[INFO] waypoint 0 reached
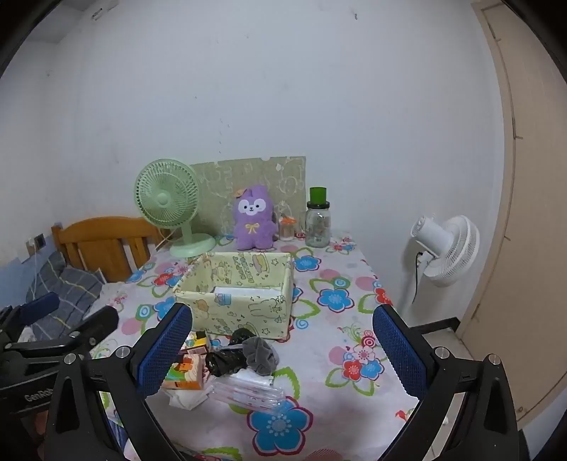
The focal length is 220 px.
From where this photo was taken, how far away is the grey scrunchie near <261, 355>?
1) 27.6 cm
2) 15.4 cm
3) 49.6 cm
1
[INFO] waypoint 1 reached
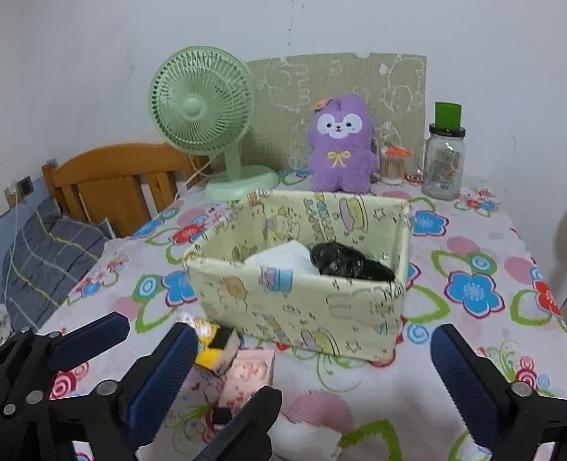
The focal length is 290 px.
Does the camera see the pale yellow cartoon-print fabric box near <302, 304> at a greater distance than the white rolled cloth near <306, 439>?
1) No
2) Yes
2
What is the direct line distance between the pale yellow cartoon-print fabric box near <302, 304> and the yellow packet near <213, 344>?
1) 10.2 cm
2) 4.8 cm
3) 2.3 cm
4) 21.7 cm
1
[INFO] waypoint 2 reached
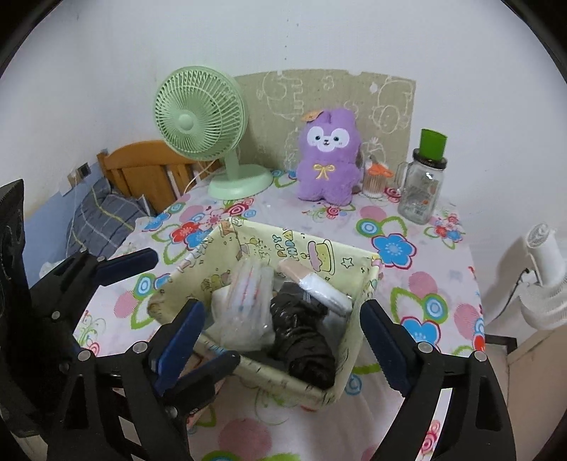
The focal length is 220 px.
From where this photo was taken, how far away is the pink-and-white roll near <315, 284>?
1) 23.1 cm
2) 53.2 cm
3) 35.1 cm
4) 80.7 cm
1
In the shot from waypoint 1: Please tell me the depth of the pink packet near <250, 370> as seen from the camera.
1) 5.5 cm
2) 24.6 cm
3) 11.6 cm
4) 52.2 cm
2
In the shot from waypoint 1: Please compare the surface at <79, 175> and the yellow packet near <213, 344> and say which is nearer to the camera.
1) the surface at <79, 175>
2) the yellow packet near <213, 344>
2
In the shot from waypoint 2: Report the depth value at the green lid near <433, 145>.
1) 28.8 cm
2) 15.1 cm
1
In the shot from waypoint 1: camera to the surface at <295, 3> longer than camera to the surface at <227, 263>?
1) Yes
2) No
1
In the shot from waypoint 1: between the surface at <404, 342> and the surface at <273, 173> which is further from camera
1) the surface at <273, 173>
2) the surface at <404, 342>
1
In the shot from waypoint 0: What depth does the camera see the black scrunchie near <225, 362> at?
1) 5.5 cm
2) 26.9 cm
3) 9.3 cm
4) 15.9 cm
2
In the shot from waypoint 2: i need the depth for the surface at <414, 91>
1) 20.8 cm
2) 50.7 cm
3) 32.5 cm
3
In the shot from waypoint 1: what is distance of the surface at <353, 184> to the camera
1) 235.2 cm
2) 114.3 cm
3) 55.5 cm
3
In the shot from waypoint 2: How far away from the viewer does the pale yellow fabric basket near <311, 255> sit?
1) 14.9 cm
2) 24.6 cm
2
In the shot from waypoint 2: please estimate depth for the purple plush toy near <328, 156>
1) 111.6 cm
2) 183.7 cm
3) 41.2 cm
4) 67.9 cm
3
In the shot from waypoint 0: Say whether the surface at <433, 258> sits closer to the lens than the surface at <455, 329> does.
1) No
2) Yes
2
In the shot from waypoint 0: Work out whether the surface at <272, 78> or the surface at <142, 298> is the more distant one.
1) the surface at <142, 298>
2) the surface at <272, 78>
2
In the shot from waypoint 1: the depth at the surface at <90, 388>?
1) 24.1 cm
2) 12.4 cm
1
